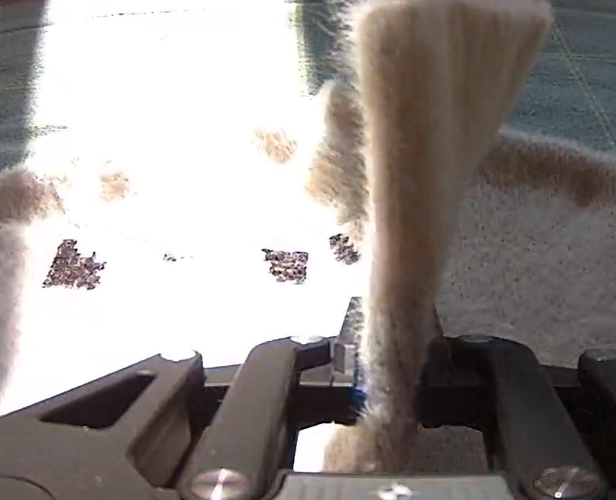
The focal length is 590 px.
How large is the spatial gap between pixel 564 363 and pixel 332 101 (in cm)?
15.0

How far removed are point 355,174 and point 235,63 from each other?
0.12 m

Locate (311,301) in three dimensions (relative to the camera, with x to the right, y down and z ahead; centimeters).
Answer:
(0.1, 2.0, 22.6)

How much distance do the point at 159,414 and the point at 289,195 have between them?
0.18m

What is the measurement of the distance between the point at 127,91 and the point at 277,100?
3.53 inches

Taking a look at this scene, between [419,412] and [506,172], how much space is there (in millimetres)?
170

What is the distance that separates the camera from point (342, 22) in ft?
1.10

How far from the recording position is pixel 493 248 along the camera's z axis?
230mm

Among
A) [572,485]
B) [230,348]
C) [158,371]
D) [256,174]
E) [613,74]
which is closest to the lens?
[572,485]

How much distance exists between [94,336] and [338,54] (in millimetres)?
201

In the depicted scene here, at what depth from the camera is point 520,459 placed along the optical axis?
0.07m

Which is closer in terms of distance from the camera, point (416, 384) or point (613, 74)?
point (416, 384)

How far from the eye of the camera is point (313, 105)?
26.5 centimetres

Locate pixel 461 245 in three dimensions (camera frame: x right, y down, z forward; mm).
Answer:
(62, -1, 233)

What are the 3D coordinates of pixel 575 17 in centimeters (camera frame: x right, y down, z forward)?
(17.0, -14.8, 32.9)

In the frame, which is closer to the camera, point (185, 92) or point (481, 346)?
point (481, 346)

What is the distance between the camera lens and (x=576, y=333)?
0.680ft

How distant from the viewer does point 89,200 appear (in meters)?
0.26

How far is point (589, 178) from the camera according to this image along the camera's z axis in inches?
9.38

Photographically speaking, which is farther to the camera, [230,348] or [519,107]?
[519,107]

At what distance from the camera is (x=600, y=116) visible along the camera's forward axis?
0.920 ft

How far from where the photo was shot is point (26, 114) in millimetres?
318

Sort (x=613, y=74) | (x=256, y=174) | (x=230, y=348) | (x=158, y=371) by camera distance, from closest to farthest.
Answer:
1. (x=158, y=371)
2. (x=230, y=348)
3. (x=256, y=174)
4. (x=613, y=74)
